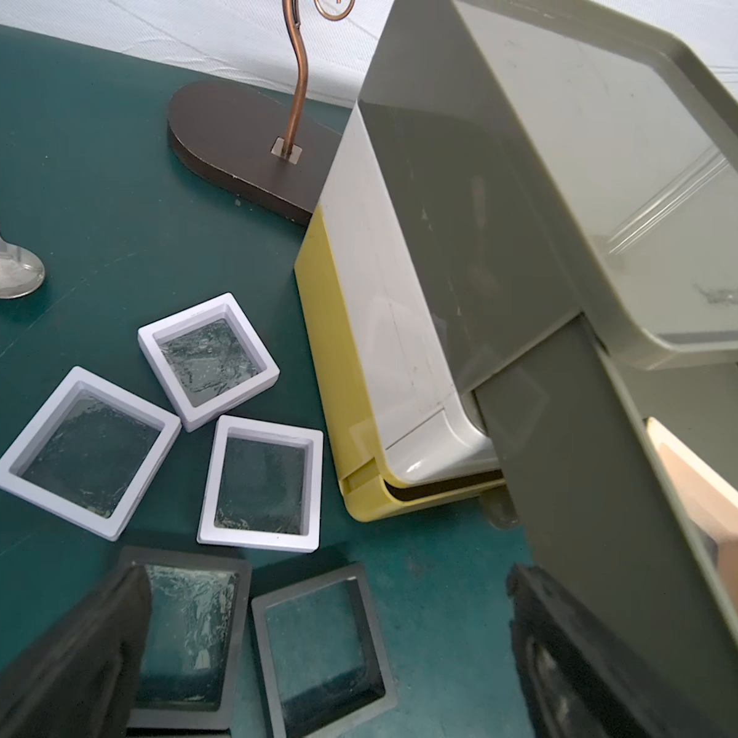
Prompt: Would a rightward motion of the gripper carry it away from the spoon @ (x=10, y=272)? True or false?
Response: True.

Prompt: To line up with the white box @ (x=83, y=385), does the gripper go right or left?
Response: Left.

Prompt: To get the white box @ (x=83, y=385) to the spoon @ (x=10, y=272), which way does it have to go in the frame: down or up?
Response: Up.

